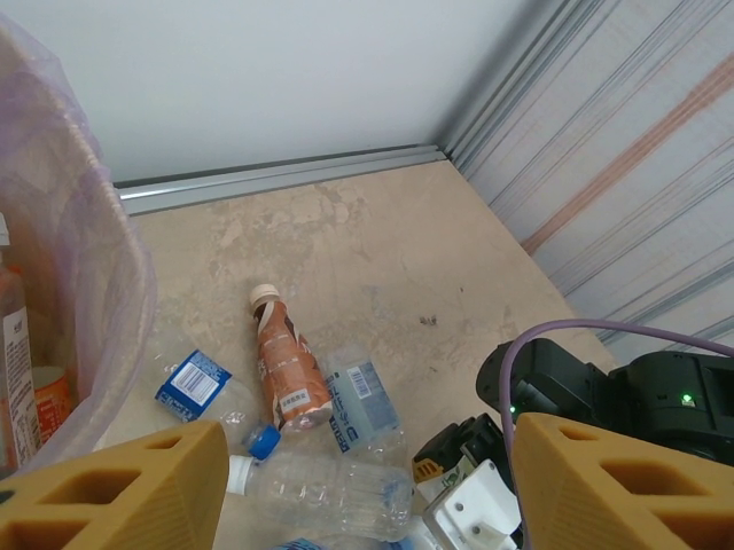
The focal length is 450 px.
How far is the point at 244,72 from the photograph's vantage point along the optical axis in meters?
0.565

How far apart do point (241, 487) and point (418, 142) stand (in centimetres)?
79.0

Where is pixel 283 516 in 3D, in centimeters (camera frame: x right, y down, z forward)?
(-6.8, 21.1, 38.3)

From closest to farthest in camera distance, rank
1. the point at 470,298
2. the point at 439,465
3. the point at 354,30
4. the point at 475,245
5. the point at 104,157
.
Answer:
the point at 439,465, the point at 104,157, the point at 354,30, the point at 470,298, the point at 475,245

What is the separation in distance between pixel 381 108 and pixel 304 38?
0.810 ft

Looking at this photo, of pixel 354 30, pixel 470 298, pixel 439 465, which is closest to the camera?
pixel 439 465

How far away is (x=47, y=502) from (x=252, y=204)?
569 millimetres

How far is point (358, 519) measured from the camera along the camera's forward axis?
0.379 m

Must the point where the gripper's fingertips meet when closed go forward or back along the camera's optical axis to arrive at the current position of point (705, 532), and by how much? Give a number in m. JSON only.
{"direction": "back", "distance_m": 0.035}

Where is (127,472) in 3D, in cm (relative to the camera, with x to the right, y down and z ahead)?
(-3.8, 3.2, 7.1)

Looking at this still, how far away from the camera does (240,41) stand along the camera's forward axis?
1.720ft

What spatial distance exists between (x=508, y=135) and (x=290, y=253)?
53.4 centimetres

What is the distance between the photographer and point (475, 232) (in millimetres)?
801

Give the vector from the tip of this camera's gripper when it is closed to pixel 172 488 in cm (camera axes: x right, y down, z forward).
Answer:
(-3.1, 0.0, -2.4)

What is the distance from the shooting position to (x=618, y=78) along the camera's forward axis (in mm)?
714

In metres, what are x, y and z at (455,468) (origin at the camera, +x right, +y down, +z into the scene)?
(0.085, 0.179, 0.406)

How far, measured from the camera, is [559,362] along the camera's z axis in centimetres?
33.1

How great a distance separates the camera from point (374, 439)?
43.3 centimetres

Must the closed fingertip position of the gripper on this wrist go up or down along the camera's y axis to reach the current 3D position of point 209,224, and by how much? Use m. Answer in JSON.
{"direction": "up", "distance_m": 0.094}

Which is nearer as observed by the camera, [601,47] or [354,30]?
[354,30]

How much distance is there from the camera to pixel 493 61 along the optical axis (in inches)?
33.34

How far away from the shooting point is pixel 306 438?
0.452 m

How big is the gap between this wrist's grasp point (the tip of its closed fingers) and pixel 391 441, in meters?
0.372

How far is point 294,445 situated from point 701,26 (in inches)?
30.66

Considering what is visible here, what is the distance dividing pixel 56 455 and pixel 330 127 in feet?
2.303

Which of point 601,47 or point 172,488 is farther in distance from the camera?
point 601,47
